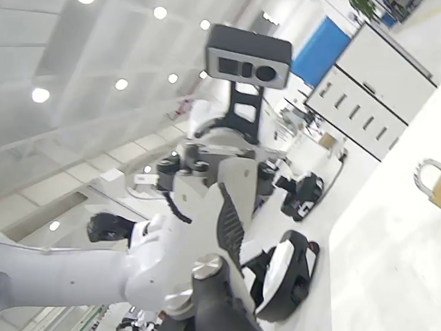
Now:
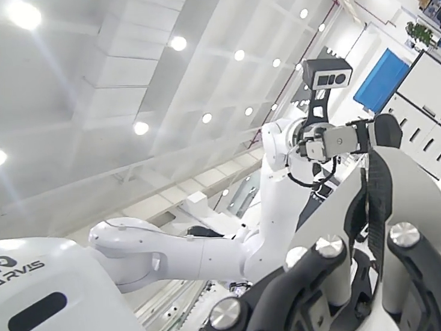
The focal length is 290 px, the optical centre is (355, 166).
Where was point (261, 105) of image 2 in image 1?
[187, 71]
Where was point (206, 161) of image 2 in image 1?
[124, 135]
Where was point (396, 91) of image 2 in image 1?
[335, 64]
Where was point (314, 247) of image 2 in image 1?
moved
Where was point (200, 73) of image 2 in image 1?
[113, 31]
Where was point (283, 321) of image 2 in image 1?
on the gripper
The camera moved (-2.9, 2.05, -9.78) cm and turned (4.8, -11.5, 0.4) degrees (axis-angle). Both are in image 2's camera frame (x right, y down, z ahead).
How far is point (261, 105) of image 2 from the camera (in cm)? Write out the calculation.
Match in image 1: (187, 71)
Lens distortion: too large to triangulate
Depth by eye: about 609.6 cm
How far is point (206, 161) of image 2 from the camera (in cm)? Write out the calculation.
Match in image 1: (124, 135)
Lens distortion: too large to triangulate
Depth by eye: about 552.5 cm
